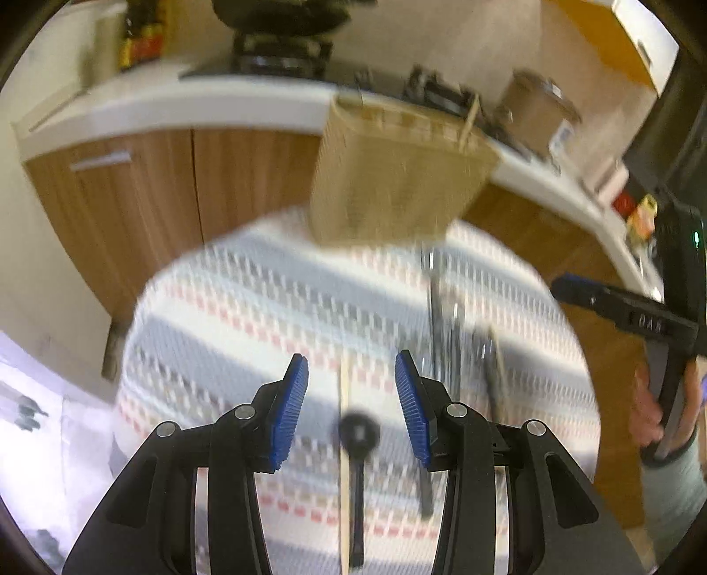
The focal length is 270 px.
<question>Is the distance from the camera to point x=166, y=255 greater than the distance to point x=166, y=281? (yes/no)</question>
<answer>Yes</answer>
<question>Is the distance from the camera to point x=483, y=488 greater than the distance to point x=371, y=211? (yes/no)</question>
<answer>No</answer>
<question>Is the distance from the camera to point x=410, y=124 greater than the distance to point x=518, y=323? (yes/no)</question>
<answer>No</answer>
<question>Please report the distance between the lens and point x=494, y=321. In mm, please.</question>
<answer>304mm, roughly.</answer>
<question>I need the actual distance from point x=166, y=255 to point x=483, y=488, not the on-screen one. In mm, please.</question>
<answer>roughly 610mm</answer>
